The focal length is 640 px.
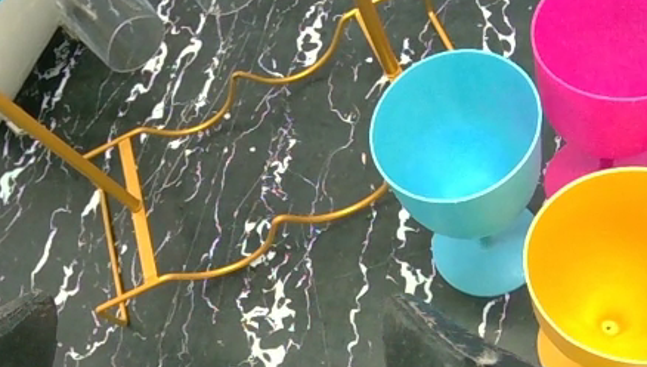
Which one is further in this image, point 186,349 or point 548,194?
point 186,349

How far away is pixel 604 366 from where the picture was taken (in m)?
0.276

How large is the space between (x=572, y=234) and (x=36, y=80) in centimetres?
60.8

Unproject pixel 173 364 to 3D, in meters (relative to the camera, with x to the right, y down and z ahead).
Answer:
(-0.120, 0.145, 0.495)

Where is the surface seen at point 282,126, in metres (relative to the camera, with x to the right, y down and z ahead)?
(-0.037, -0.049, 0.565)

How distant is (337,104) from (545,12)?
240 millimetres

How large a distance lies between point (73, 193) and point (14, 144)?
122 mm

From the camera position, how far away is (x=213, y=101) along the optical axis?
604mm

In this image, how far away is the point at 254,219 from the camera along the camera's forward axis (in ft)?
1.743

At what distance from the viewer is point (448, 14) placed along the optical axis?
56.2 cm

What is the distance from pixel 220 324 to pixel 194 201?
119 mm

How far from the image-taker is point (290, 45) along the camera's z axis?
603 millimetres

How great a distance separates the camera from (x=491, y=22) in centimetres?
54.5

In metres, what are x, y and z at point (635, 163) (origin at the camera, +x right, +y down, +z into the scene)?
(0.197, -0.012, 0.433)

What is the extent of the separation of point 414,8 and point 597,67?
0.227 metres

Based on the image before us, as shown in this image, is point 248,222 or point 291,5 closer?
point 248,222

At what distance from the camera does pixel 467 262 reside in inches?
17.98

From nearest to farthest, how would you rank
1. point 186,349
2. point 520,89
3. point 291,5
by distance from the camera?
1. point 520,89
2. point 186,349
3. point 291,5

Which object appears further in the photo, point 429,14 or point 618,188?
point 429,14

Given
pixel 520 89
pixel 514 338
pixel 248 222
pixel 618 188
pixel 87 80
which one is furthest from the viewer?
pixel 87 80

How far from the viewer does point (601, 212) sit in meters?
0.312

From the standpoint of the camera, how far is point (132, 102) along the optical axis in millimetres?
639

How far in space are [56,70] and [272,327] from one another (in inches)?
16.36
